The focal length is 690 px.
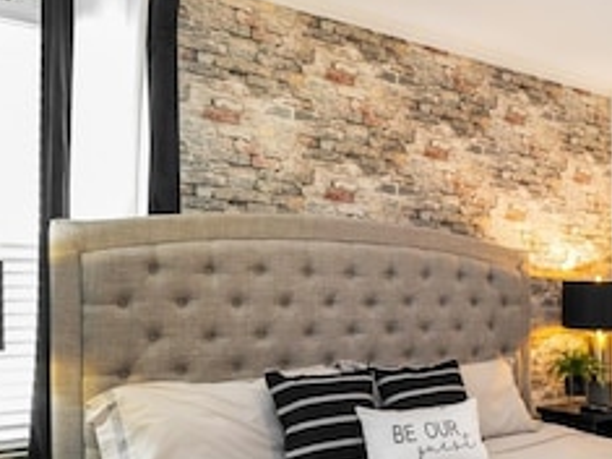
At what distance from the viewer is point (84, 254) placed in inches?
110

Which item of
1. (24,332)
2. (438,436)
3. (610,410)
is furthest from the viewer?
(610,410)

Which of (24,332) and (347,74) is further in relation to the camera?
(347,74)

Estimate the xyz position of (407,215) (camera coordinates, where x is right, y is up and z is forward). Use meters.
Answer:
(0.54, 0.07, 3.56)

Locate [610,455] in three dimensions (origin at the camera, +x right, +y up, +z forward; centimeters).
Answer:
(118, -88, 242)

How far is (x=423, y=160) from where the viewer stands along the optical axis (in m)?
3.64

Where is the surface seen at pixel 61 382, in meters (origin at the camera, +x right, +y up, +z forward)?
(-0.82, -0.56, 2.70)

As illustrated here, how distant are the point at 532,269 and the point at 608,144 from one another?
110 centimetres

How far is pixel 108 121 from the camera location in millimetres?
2982

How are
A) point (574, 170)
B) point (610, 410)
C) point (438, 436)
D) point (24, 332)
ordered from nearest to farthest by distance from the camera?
point (438, 436) < point (24, 332) < point (610, 410) < point (574, 170)

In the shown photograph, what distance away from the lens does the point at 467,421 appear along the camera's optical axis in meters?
2.50

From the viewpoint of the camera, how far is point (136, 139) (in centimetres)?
300

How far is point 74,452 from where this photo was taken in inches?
105

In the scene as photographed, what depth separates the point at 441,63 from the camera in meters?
3.77

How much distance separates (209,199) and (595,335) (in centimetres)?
242

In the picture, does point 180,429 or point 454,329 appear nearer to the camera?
point 180,429

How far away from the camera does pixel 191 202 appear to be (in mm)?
3140

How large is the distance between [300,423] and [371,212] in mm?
1308

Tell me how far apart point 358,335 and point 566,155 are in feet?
6.49

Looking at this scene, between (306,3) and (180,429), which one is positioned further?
(306,3)

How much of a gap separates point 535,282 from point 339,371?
5.46 ft

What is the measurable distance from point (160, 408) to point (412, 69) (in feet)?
7.01

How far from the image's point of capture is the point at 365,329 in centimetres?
309
